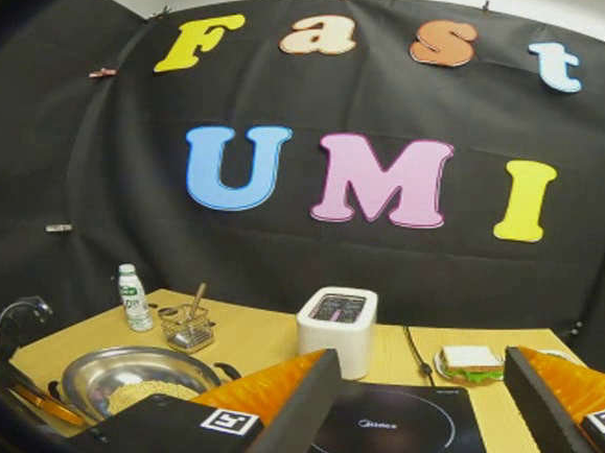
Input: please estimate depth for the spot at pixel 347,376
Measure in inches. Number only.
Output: 18.8
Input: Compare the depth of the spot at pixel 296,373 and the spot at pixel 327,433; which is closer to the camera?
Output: spot at pixel 296,373
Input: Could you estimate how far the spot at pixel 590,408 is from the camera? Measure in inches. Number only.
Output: 1.9
